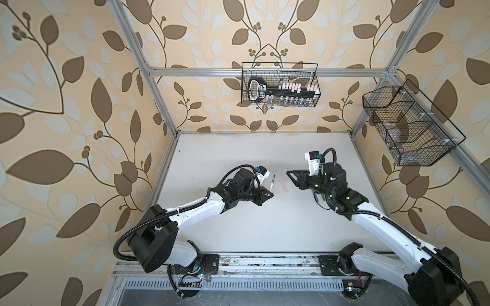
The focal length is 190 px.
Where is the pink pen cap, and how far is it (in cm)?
(284, 187), 96.9 cm
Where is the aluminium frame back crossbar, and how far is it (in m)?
(149, 71), 0.923 m
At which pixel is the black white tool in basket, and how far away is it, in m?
(258, 89), 0.847 m
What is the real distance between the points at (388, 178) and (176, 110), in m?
1.225
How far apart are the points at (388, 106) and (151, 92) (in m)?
1.202
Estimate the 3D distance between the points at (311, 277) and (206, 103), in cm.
98.2
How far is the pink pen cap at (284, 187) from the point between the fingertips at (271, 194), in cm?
17.9
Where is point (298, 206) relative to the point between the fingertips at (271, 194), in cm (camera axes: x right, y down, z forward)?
13.5, 7.8, 8.5
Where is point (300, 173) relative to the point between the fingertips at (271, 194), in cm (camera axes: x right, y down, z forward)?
9.4, -10.1, -11.4
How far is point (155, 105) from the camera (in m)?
1.059
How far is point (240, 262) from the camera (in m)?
0.764
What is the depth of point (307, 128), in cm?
124.1
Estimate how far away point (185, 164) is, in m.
1.077
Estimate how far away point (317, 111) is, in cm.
113.5
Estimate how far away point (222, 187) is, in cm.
65.6
